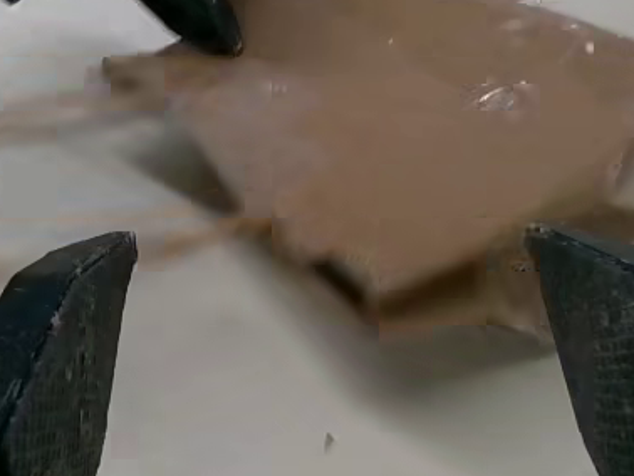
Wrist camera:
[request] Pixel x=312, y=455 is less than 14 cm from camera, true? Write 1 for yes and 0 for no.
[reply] 0
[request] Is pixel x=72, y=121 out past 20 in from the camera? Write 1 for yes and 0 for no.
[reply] 0
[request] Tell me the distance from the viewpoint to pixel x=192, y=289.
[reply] 27 cm.
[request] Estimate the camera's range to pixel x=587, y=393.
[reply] 9 cm.
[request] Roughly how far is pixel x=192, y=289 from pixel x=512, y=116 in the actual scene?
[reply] 14 cm.
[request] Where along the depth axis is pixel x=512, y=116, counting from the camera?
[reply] 24 cm.
